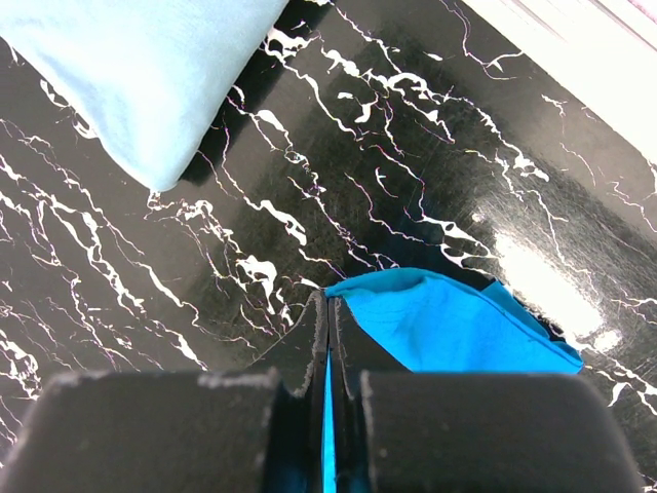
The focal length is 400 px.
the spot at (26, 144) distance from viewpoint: 408 mm
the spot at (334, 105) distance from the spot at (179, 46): 118 mm
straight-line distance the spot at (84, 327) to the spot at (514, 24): 493 mm
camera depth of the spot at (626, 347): 287 mm
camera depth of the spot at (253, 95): 325 mm
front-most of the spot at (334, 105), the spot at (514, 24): The spot at (514, 24)
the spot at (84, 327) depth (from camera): 442 mm
